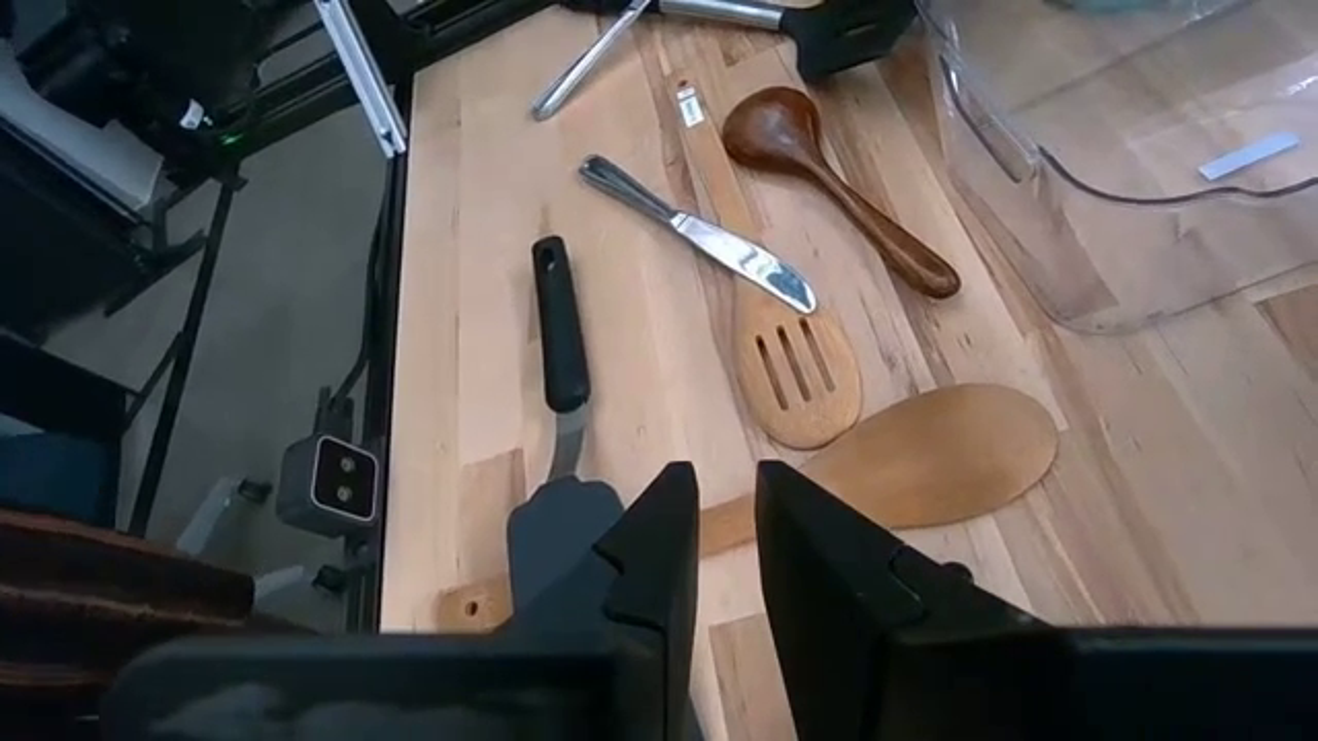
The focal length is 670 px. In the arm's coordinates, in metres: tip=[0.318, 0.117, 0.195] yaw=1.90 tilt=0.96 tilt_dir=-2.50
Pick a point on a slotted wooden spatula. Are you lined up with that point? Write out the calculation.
Slotted wooden spatula: pixel (793, 371)
Spot straight below the gripper: (901, 651)
Error right in the image ≈ -0.029 m
Error up in the image ≈ 0.134 m
Image right, in the arm's axes = (cos(yaw), sin(yaw)) = (cos(1.90), sin(1.90)) = (-0.323, 0.946)
Image up, in the arm's axes = (-sin(yaw), cos(yaw)) = (-0.946, -0.323)
Move = error right × image right + error up × image up = -0.029 × (-0.323, 0.946) + 0.134 × (-0.946, -0.323) = (-0.117, -0.071) m
Target = tip + move = (0.318, 0.117) + (-0.117, -0.071) = (0.201, 0.046) m
Distance to move = √((-0.117)² + (-0.071)²) = 0.137 m
Lined up (within 0.02 m)? 0.137 ≥ 0.02, so no
